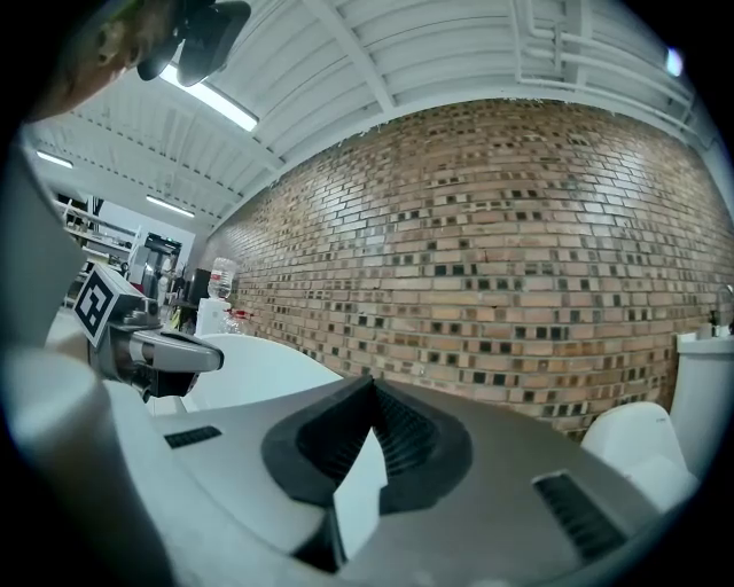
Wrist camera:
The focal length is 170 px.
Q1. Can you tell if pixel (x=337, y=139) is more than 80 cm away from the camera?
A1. yes

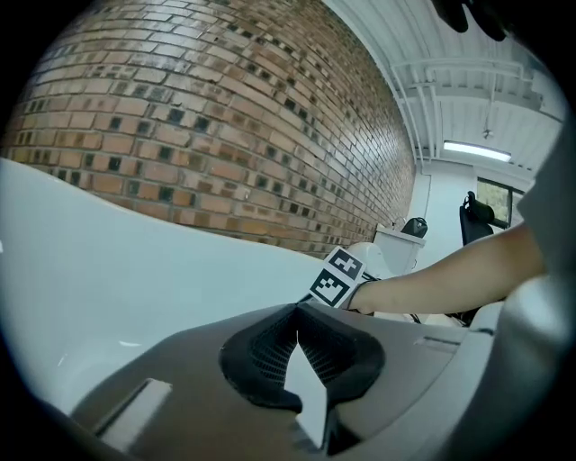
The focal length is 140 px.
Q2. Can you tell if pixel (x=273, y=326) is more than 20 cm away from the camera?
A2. no

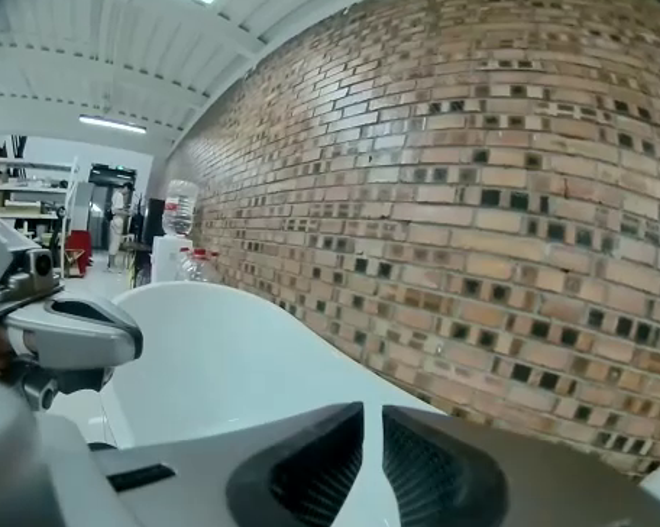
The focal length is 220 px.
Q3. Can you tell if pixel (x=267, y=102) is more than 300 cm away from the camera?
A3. no

